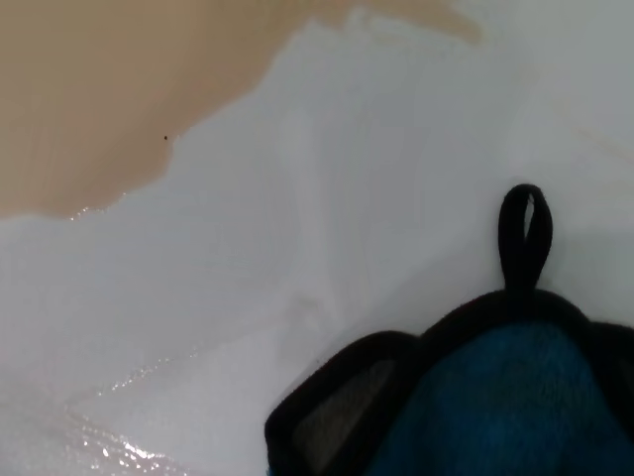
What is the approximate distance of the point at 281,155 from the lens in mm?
208

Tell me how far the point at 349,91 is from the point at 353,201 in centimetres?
3.9

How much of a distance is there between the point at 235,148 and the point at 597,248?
127mm

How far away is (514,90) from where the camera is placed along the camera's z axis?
207 millimetres

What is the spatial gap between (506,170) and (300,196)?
71 millimetres

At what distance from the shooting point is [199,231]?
0.675 feet

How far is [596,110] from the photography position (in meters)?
0.205

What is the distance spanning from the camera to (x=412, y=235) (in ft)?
0.668

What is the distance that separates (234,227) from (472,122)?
3.50 inches

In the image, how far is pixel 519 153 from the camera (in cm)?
20.5

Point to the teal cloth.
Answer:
[505, 398]

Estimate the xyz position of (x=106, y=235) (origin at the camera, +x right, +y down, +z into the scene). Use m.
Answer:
(-0.074, -0.001, 0.206)

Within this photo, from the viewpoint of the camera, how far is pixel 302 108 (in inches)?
8.23

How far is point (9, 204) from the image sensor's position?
0.692 ft

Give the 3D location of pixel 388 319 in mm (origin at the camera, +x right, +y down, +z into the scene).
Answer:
(22, 27, 202)
